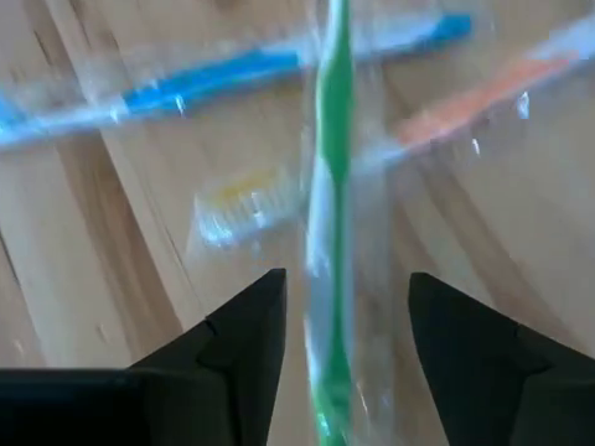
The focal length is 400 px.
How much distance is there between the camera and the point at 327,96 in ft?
0.447

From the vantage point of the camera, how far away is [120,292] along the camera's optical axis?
132 millimetres

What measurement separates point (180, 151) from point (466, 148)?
97 millimetres

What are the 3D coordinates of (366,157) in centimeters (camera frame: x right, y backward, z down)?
(2.3, -13.2, -2.2)

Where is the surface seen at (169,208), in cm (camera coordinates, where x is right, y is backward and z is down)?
(-4.3, -13.6, -0.5)

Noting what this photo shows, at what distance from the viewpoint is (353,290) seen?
0.123m

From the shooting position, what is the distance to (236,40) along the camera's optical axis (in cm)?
14.8

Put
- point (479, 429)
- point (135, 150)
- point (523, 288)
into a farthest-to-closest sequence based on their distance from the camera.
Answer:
point (135, 150), point (523, 288), point (479, 429)

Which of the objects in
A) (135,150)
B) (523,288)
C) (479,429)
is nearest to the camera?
(479,429)

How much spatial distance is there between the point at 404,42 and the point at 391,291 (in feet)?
0.278

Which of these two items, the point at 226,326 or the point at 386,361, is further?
the point at 386,361

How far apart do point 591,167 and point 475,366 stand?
93 millimetres

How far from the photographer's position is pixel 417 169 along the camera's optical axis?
130 millimetres

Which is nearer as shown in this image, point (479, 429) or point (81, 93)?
point (479, 429)

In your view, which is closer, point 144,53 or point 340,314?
point 340,314

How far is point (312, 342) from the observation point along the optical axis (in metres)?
0.121

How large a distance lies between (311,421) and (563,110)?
0.128 meters

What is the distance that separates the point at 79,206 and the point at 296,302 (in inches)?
3.23

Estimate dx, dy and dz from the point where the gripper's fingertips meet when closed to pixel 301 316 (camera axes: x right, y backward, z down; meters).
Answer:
(-0.013, -0.015, 0.009)

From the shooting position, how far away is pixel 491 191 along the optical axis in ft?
0.412

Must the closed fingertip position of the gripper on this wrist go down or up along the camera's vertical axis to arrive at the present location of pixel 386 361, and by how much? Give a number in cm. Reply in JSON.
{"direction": "down", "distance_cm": 2.1}

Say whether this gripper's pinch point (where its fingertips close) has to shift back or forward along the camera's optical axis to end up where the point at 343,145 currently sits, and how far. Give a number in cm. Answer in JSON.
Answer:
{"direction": "forward", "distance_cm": 2.3}

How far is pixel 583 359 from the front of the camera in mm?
60

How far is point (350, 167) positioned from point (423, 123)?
2.9cm

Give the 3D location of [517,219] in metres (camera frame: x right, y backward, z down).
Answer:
(0.069, -0.123, -0.001)

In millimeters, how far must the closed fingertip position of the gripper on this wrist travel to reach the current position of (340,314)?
15

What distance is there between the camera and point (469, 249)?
4.81 inches
